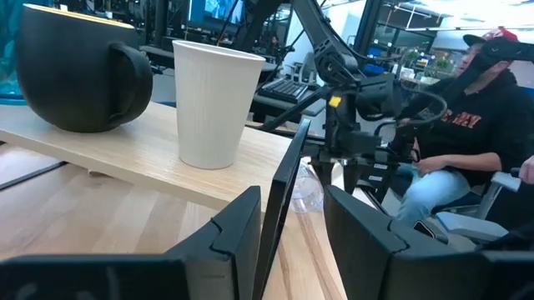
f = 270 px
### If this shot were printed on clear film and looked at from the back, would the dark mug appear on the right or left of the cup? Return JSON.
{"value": "right"}

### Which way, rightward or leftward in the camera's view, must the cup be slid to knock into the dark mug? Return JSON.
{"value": "leftward"}

